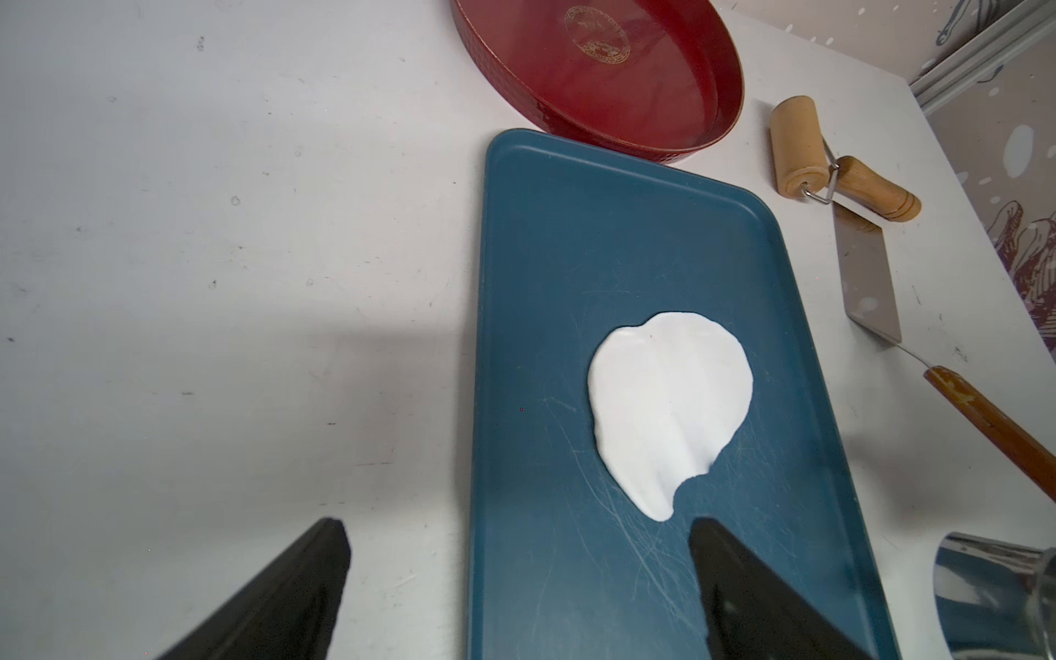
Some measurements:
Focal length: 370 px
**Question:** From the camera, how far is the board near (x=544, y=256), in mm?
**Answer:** roughly 250 mm

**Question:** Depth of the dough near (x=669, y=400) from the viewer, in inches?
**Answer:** roughly 9.4 in

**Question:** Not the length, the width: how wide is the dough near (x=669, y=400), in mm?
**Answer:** roughly 101 mm

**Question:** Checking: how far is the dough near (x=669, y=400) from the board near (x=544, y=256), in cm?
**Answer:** roughly 11.9 cm

